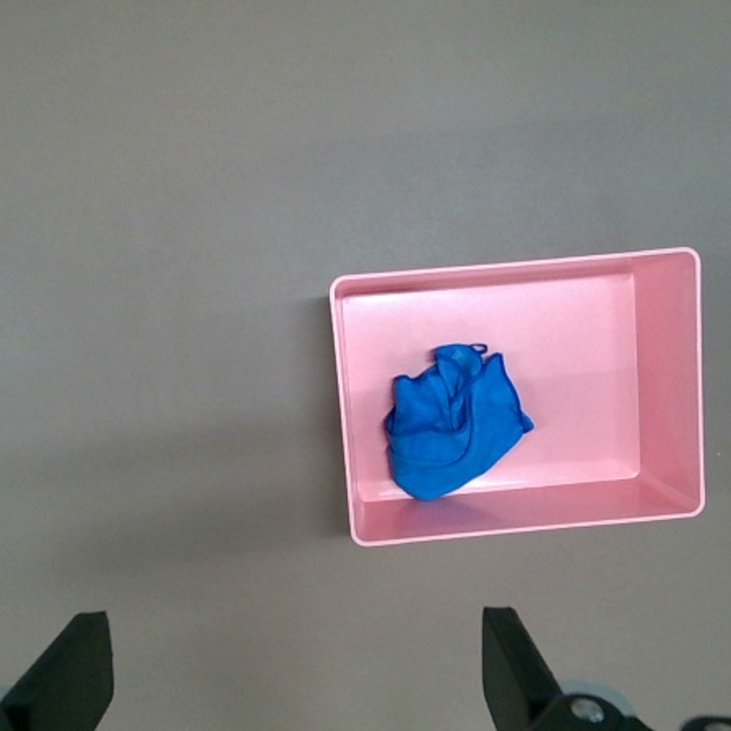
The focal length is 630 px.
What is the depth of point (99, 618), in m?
0.146
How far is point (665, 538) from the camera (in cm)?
66.8
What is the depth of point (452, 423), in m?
0.626
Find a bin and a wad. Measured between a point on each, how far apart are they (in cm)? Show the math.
Bin: at (660, 374), depth ≈ 61.2 cm
Wad: at (454, 419), depth ≈ 62.6 cm
Difference across the image ≈ 20.5 cm
Depth difference = 62.6 - 61.2 = 1.4 cm
Straight-line distance = √(difference across the image² + depth difference²) = √(20.5² + 1.4²) = 20.5 cm
